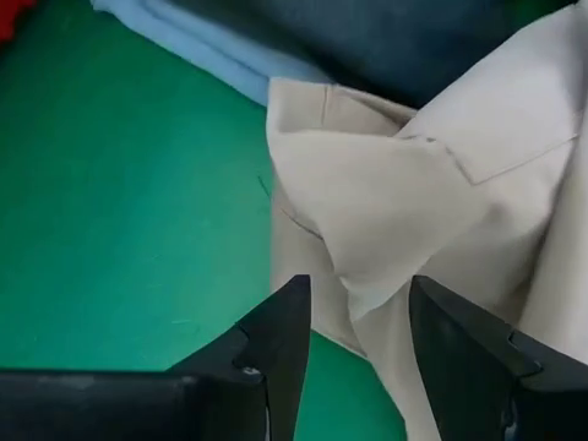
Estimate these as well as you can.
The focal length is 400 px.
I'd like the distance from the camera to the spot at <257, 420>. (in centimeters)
5.5
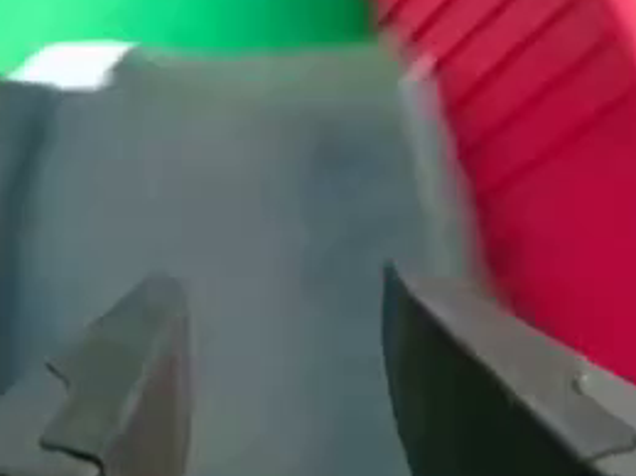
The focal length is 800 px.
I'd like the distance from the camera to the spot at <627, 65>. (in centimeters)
40.8
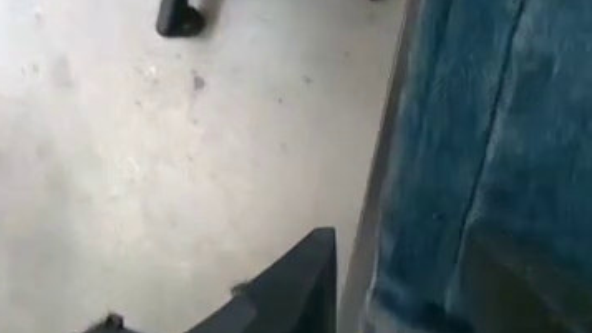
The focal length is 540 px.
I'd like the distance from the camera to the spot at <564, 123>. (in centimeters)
9.0
